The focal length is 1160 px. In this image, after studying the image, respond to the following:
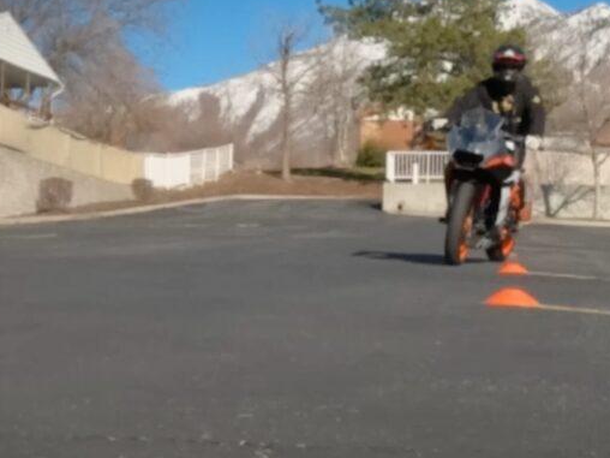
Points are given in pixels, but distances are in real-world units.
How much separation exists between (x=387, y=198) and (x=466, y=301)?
92.0 feet

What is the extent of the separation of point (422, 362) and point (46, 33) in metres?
50.8

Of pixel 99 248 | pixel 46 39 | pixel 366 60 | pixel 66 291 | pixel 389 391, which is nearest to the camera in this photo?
pixel 389 391

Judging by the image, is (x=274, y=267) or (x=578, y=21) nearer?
(x=274, y=267)

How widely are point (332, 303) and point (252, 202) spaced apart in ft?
97.9

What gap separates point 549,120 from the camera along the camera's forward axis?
4839 centimetres

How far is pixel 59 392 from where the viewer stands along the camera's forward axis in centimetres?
514

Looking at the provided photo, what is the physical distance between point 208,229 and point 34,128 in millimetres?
14412

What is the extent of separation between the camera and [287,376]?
540 centimetres

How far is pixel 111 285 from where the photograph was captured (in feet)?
30.0

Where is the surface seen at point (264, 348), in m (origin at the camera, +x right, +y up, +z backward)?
(-0.21, -0.62, -6.12)

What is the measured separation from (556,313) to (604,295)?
1546 millimetres

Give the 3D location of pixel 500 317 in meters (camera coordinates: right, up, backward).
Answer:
(1.20, -0.55, -7.09)

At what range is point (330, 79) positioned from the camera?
7391cm

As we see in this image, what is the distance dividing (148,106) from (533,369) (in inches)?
2200

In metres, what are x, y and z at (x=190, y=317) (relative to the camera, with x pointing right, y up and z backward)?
(-0.70, -0.54, -7.21)

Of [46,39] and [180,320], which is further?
[46,39]

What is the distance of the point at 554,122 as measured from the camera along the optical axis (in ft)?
160

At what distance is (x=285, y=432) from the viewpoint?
444 centimetres

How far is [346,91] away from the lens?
77.9 m

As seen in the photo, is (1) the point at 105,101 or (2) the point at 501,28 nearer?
(2) the point at 501,28

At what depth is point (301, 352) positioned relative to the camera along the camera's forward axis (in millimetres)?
5985

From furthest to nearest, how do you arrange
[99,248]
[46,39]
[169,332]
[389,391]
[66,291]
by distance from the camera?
[46,39], [99,248], [66,291], [169,332], [389,391]
